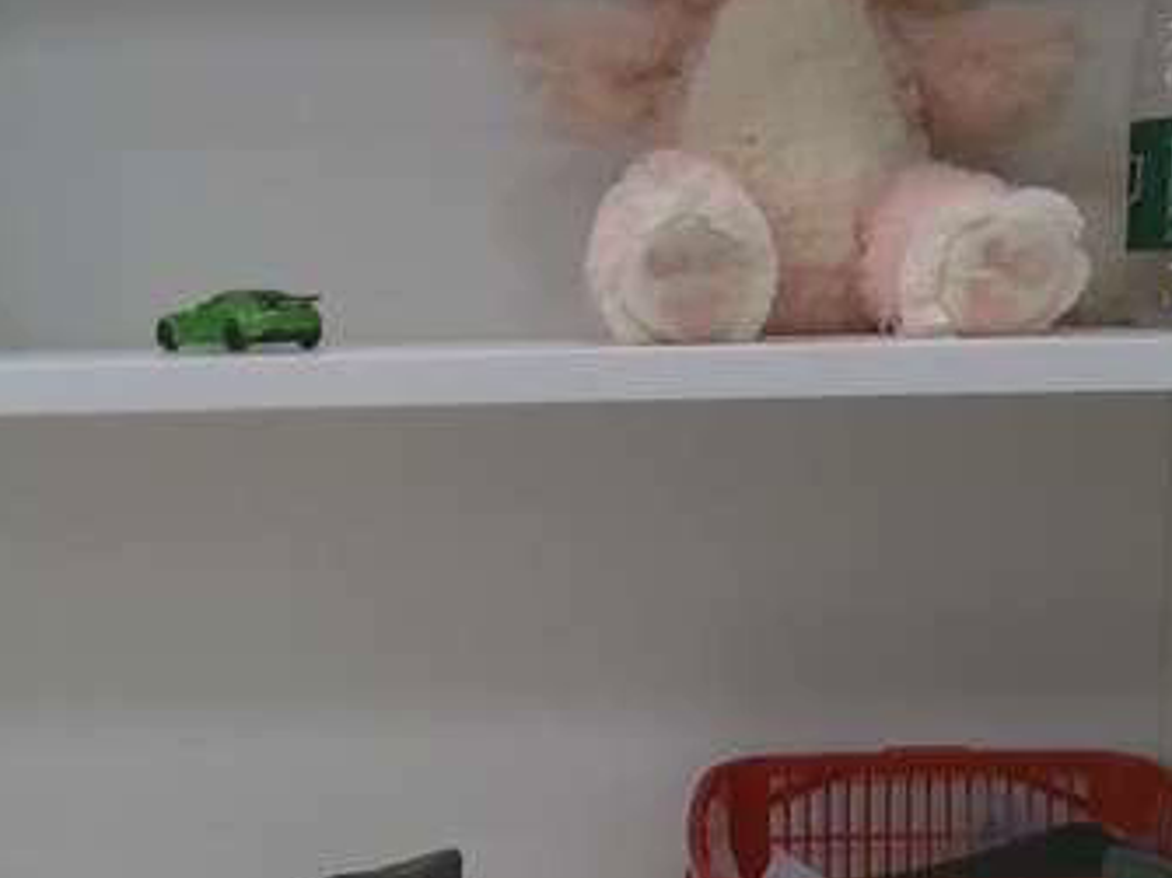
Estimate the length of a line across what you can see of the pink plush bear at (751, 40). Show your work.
Physical span ≈ 23.1 cm
Edges: (524, 58), (1064, 17)
Apparent span = √((1064 - 524)² + (58 - 17)²) = 542 px
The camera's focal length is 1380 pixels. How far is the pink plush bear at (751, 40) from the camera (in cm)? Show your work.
Depth = focal length · physical span / apparent span = 1380 · 23.1 / 542 = 58.8 cm
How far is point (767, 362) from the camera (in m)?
0.480
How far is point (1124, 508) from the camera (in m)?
0.729
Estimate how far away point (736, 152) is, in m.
0.571
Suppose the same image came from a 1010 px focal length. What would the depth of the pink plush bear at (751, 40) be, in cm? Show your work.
Depth = focal length · physical span / apparent span = 1010 · 23.1 / 542 = 43.0 cm
